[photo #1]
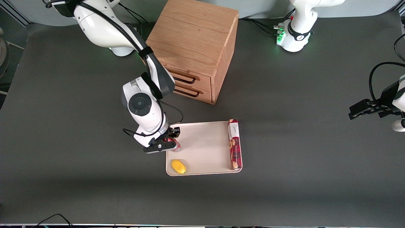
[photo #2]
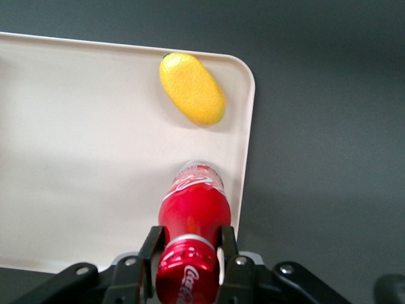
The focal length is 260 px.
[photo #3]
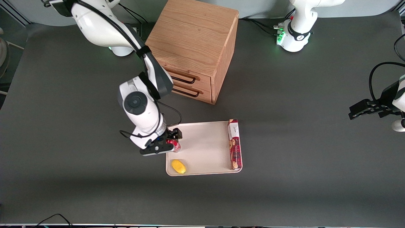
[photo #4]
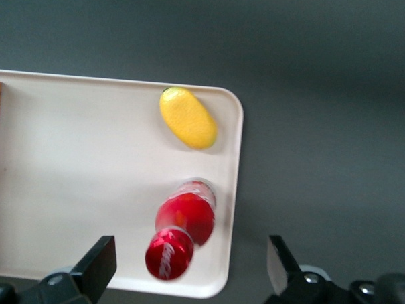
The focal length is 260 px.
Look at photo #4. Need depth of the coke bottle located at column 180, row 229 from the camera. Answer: Depth: 17.3 cm.
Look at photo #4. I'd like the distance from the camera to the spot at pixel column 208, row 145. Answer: Estimated at 31.2 cm.
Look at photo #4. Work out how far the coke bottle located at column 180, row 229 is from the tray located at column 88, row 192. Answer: Best guess: 21.8 cm.
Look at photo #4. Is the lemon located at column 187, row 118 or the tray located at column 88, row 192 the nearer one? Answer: The lemon is in front.
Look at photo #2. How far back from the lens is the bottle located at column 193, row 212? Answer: I'd estimate 15.4 cm.
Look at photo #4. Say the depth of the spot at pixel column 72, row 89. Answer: 34.1 cm from the camera.
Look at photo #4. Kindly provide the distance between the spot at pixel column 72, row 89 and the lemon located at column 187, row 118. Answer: I'd say 16.7 cm.
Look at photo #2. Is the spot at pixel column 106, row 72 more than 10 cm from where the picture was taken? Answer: Yes.
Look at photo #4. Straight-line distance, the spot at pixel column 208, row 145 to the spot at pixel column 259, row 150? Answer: approx 7.1 cm
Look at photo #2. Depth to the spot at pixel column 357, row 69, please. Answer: About 28.9 cm.
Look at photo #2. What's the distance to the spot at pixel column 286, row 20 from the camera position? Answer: It's roughly 28.8 cm from the lens.
